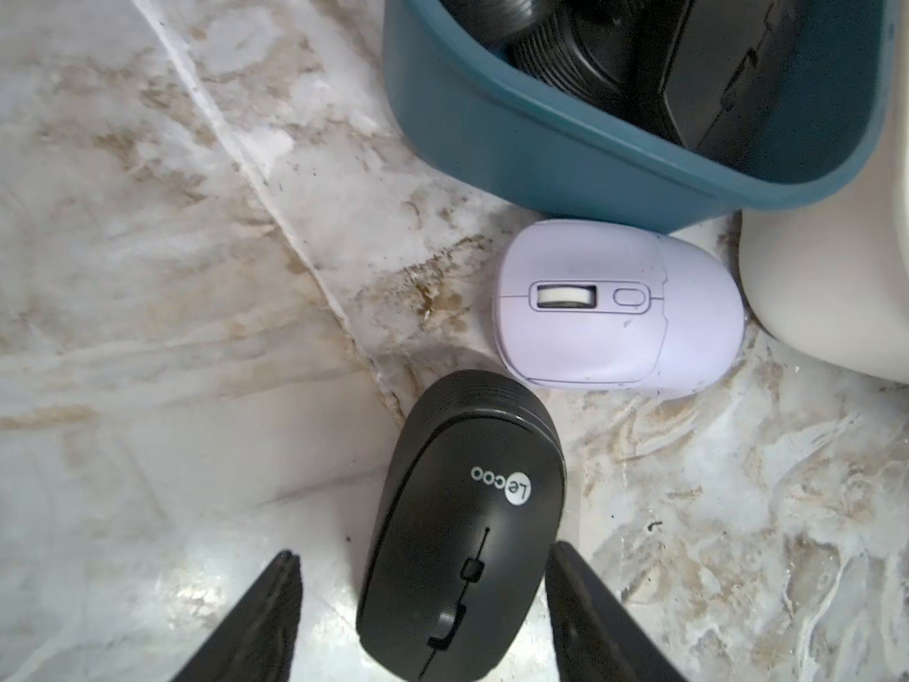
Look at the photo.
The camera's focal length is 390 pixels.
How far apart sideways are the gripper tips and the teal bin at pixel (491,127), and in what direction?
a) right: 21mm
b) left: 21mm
a)

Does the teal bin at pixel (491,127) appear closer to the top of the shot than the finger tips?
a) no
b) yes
b)

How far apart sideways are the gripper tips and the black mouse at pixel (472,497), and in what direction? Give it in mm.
Right: 17mm

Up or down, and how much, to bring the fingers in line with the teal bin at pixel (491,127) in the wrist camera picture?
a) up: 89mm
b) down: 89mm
a)

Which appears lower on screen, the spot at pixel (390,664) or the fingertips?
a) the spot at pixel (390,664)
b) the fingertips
a)

